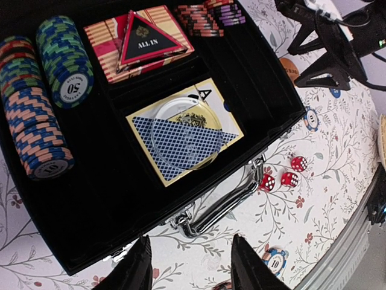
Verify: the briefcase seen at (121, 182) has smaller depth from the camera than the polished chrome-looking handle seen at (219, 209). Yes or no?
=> Yes
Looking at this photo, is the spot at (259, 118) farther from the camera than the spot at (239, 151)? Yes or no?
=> Yes
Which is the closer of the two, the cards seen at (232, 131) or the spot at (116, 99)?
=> spot at (116, 99)
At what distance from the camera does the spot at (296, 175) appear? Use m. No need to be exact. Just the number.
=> 0.23
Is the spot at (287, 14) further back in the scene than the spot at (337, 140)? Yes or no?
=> No
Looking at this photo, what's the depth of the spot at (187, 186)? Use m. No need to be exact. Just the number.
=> 0.16
